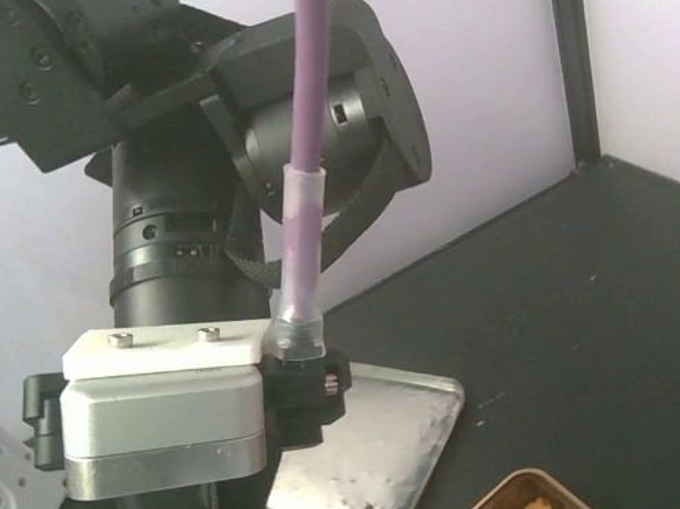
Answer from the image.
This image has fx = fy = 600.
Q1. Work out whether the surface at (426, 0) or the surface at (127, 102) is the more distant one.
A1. the surface at (426, 0)

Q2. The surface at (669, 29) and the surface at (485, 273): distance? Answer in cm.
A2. 35.0 cm

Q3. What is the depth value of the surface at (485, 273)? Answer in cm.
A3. 71.5 cm

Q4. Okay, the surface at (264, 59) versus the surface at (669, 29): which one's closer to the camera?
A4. the surface at (264, 59)

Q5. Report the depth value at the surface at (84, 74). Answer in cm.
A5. 20.2 cm

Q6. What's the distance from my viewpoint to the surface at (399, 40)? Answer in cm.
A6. 73.2 cm

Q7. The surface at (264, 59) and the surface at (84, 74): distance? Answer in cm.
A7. 5.8 cm

